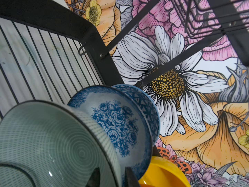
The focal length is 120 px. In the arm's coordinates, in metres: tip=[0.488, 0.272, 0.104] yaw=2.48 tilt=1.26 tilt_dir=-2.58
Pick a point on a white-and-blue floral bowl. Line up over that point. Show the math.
White-and-blue floral bowl: at (111, 120)
Spot straight below the gripper: (58, 183)
Gap right in the image ≈ 0.037 m
Gap up in the image ≈ 0.077 m
Image right, in the arm's axes = (cos(yaw), sin(yaw)) = (cos(2.48), sin(2.48)) = (-0.789, 0.614)
Image up, in the arm's axes = (-sin(yaw), cos(yaw)) = (-0.614, -0.789)
Move = gap right · image right + gap up · image up = 0.037 · (-0.789, 0.614) + 0.077 · (-0.614, -0.789) = (-0.076, -0.038) m
New position = tip + move = (0.488, 0.272) + (-0.076, -0.038) = (0.412, 0.234) m
Length of the move = √((-0.076)² + (-0.038)²) = 0.085 m
Already lined up (within 0.02 m)? 0.085 ≥ 0.02, so no
